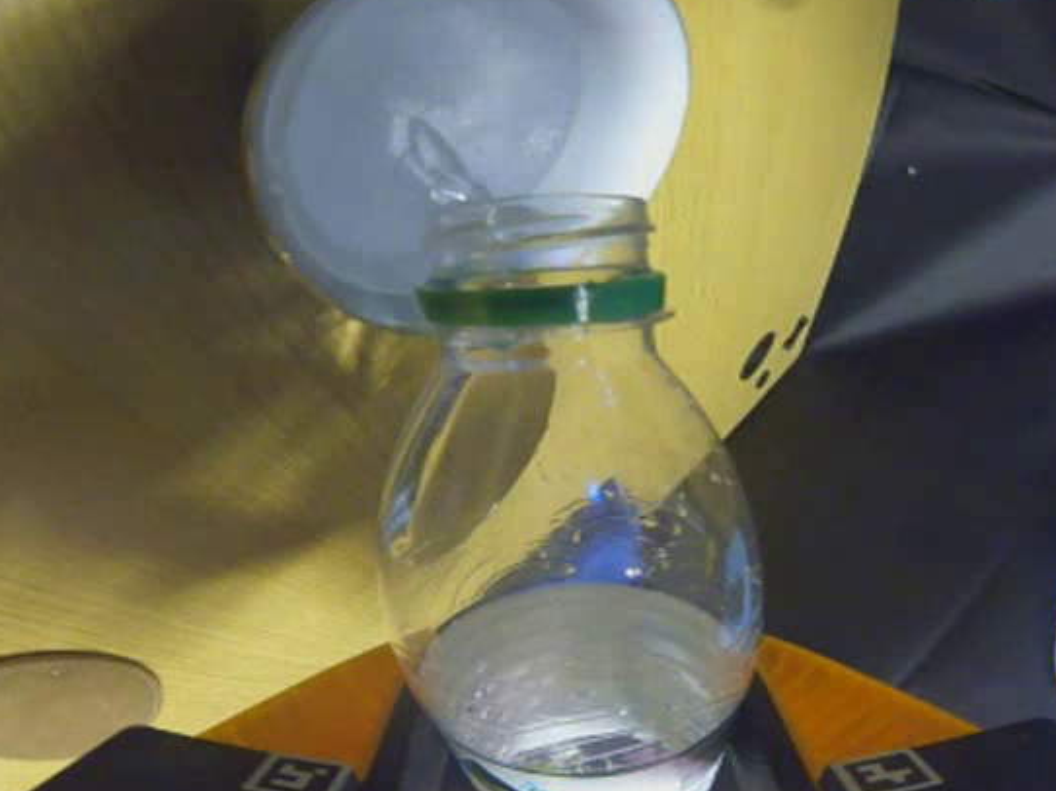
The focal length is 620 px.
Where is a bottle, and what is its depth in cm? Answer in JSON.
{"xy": [567, 525], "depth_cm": 8.7}
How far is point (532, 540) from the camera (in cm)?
8.8
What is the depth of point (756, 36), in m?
0.268
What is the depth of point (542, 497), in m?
0.087
